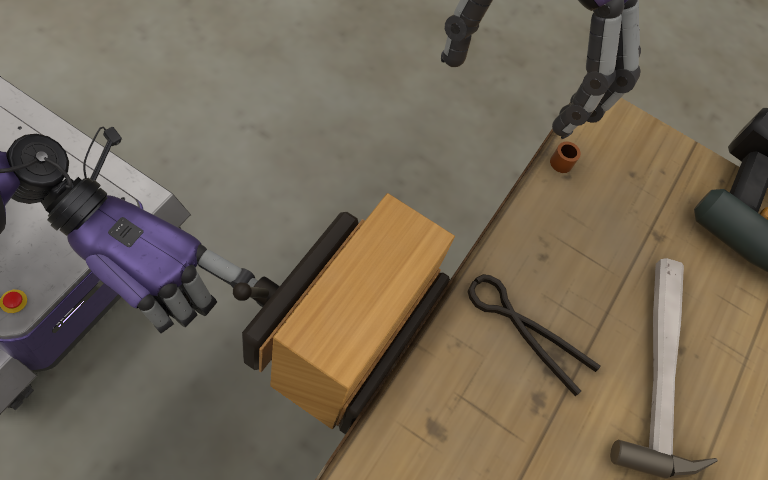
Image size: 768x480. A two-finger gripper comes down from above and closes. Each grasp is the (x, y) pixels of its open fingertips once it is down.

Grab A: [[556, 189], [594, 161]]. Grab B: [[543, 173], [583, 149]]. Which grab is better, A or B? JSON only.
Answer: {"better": "B", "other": "slips"}

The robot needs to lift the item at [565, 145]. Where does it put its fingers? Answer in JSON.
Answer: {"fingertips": [[546, 150], [579, 171]]}

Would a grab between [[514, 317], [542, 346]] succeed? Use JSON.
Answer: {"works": false, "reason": "finger_hits_object"}

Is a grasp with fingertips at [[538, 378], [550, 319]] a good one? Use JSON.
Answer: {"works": true}

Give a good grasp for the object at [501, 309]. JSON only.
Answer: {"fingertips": [[516, 345], [539, 319]]}

